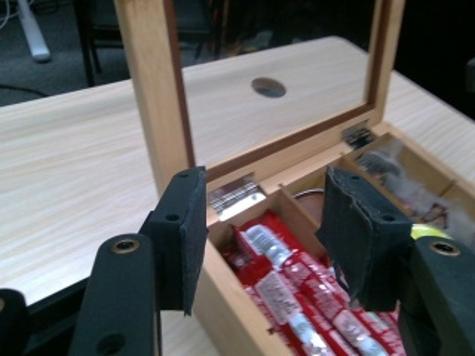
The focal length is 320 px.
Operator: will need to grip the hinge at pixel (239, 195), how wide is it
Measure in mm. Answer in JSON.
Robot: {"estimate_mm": 19}
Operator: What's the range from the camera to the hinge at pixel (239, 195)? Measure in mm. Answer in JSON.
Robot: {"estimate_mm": 216}
